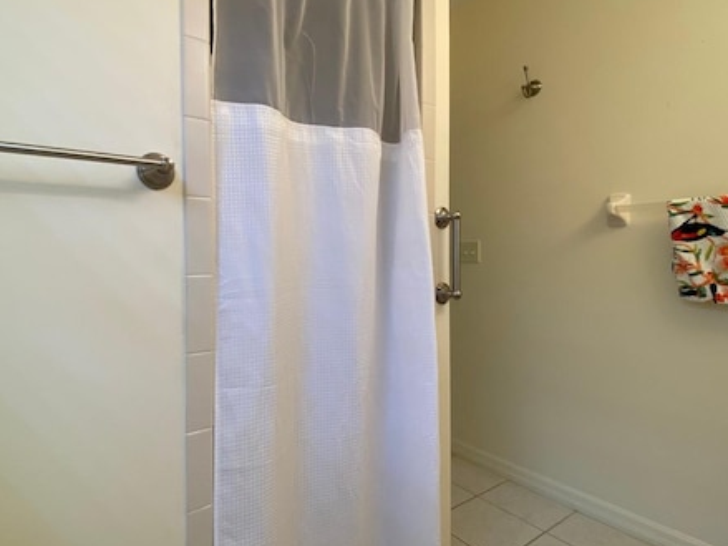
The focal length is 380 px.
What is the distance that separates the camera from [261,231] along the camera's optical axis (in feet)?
2.68

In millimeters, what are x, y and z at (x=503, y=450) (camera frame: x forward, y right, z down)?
(2131, 686, 911)

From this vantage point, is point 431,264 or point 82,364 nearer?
point 82,364

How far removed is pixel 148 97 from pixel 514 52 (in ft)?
6.10

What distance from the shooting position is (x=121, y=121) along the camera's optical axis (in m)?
0.66

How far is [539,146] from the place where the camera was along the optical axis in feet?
6.28

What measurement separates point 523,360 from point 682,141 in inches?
43.5

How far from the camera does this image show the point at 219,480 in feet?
2.61

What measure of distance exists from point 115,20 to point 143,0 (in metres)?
0.07

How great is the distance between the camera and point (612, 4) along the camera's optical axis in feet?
5.48

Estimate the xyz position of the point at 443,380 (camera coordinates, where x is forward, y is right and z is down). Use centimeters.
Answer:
(121, 22, 32)

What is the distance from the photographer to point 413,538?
3.67 feet

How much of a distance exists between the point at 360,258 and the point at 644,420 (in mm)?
1437

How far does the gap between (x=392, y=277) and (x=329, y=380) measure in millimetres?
342

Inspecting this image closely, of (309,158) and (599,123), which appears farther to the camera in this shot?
(599,123)

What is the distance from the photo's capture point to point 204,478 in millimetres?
778

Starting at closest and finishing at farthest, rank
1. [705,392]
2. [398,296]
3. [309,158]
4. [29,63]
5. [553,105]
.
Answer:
[29,63] < [309,158] < [398,296] < [705,392] < [553,105]

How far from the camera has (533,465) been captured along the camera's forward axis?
202 centimetres

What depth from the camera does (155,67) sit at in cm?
69

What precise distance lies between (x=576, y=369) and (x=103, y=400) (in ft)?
6.11

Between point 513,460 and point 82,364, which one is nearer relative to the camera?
point 82,364

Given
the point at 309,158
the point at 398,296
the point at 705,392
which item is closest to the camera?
the point at 309,158

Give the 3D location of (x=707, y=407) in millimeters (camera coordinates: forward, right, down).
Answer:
(1571, 1201, 475)
